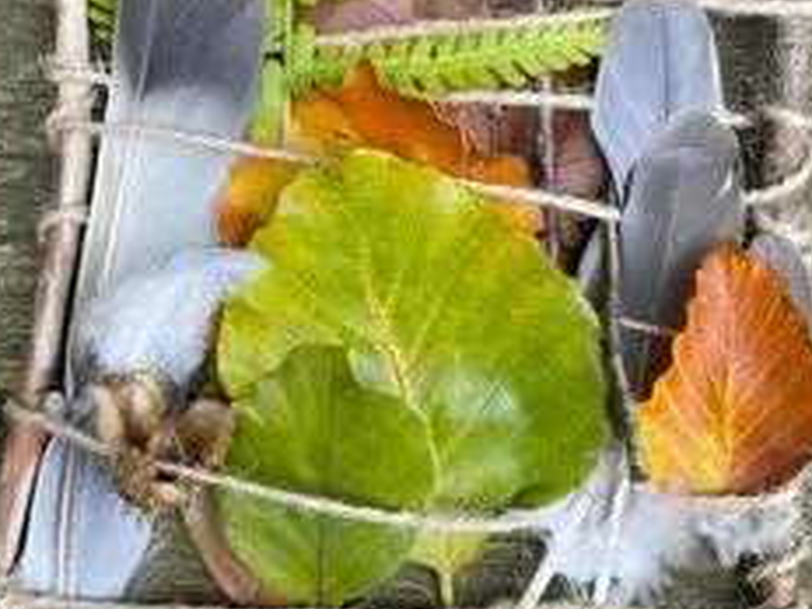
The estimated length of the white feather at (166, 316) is 40mm.
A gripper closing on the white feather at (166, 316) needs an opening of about 22mm.
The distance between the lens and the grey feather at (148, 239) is 628mm.
